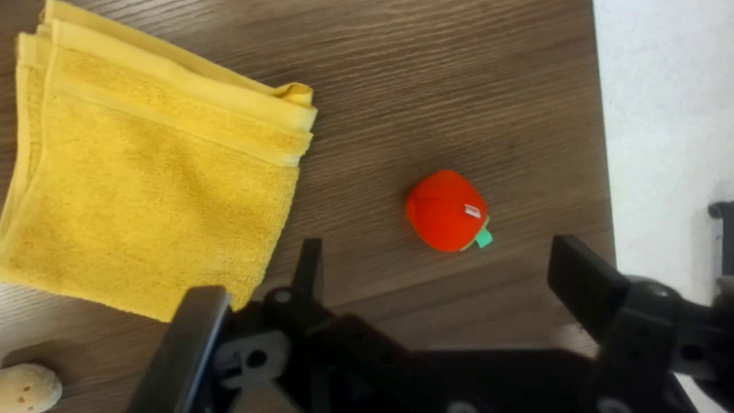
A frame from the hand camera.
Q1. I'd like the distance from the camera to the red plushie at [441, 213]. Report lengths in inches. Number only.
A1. 10.9

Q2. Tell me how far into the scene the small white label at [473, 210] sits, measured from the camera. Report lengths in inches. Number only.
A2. 10.7

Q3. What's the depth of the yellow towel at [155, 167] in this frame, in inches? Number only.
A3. 10.7

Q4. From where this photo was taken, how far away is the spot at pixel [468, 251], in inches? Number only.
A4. 12.8

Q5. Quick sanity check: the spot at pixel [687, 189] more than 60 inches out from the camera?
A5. nope

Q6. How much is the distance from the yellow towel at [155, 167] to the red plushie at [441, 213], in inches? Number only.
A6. 7.4

